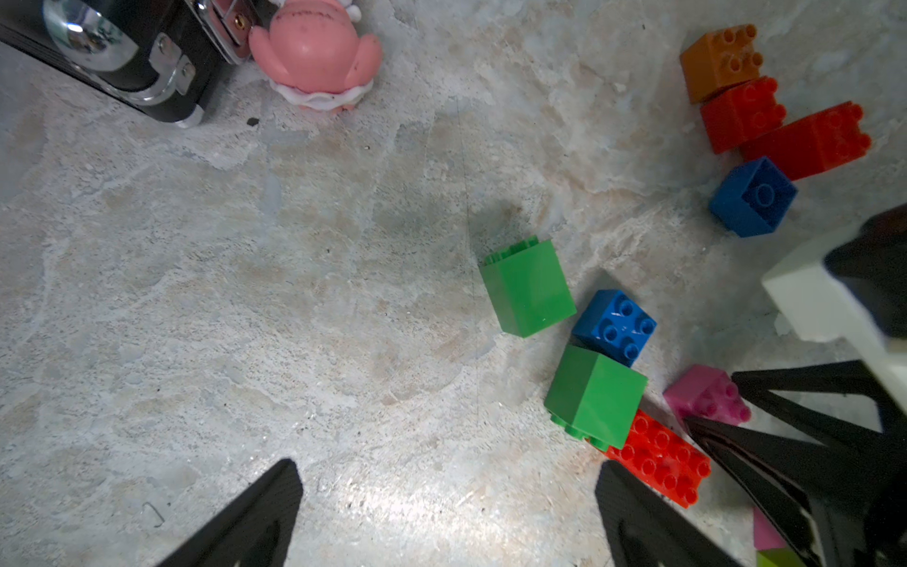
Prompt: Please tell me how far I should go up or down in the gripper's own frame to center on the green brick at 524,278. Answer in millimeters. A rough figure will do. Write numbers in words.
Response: Twenty millimetres up.

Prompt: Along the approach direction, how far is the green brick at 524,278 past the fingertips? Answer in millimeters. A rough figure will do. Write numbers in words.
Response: Eighty-two millimetres.

